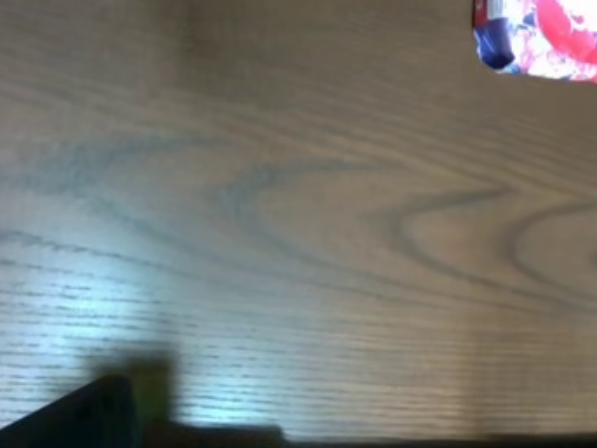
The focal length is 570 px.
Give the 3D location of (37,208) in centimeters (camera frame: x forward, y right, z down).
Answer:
(34.8, -14.3, -0.9)

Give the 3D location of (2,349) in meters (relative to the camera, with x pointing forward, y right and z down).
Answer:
(0.357, -0.164, 0.071)

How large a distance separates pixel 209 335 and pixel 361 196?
0.133 m

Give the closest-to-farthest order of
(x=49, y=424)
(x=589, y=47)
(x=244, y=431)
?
(x=49, y=424)
(x=589, y=47)
(x=244, y=431)

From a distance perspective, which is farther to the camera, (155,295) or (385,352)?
(385,352)

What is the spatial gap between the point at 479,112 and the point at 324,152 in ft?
0.390

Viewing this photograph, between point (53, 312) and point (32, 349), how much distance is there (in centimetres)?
2.4

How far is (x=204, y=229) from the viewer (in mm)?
368

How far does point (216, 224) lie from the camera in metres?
0.369

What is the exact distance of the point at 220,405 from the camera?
0.389 metres

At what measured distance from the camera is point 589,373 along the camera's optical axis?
0.451 m

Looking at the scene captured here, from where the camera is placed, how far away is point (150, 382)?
378 millimetres

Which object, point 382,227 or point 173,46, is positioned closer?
point 173,46

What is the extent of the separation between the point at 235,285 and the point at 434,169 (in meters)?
0.156

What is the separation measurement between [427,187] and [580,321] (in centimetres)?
18.6

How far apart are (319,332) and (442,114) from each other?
174mm

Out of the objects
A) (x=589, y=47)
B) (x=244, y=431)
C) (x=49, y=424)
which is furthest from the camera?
(x=244, y=431)

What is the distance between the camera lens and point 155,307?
37.0 centimetres

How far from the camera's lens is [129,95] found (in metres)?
0.347

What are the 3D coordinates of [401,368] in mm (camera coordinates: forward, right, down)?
(413, 76, 106)

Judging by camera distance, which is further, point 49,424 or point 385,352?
point 385,352

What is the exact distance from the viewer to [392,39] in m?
0.372

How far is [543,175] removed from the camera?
0.412m
